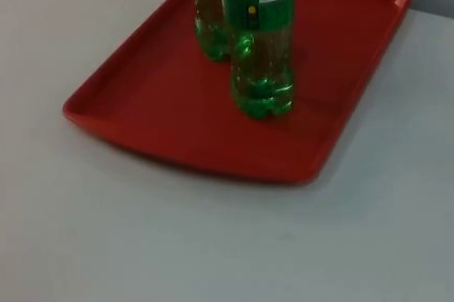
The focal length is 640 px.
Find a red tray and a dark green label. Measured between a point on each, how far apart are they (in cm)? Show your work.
Red tray: at (157, 100), depth ≈ 63.3 cm
Dark green label: at (258, 2), depth ≈ 51.7 cm
Difference in the image plane ≈ 11.5 cm
Depth difference = 63.3 − 51.7 = 11.6 cm
Total distance = √(difference in the image plane² + depth difference²) = √(11.5² + 11.6²) = 16.3 cm
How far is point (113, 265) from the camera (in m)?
0.501
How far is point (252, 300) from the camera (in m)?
0.475
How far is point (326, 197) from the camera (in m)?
0.543
